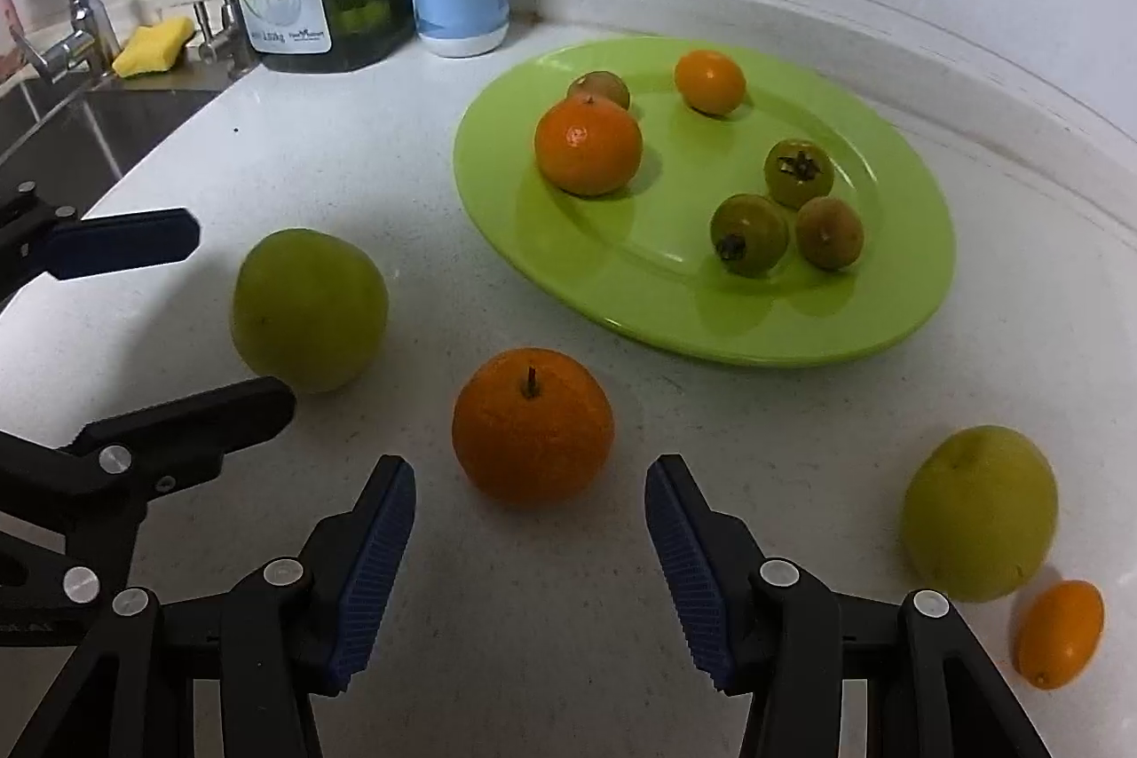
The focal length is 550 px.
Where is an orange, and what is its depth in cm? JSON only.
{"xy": [533, 426], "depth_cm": 12.2}
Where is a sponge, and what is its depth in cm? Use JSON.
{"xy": [149, 46], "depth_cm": 38.9}
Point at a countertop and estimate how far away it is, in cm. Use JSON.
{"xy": [310, 135], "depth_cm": 26.5}
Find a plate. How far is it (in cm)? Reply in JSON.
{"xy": [913, 277], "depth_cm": 16.8}
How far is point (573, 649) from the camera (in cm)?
11.8
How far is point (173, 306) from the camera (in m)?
0.193
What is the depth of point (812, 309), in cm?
16.6
